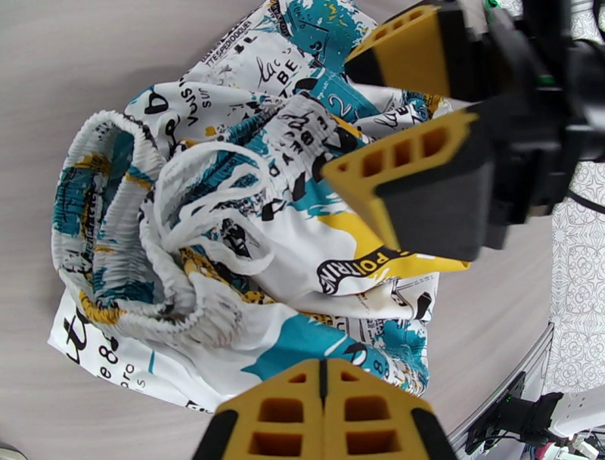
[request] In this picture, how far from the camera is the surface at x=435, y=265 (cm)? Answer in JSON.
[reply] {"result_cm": 20.0}
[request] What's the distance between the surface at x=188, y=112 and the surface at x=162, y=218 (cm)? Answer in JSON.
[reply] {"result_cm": 6.7}
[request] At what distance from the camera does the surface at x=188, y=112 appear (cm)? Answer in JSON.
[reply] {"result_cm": 14.8}
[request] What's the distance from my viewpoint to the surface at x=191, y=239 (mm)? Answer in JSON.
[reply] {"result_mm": 120}
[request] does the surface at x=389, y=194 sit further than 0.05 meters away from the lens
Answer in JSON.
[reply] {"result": true}
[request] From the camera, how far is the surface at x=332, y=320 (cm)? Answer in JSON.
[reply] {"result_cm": 17.6}
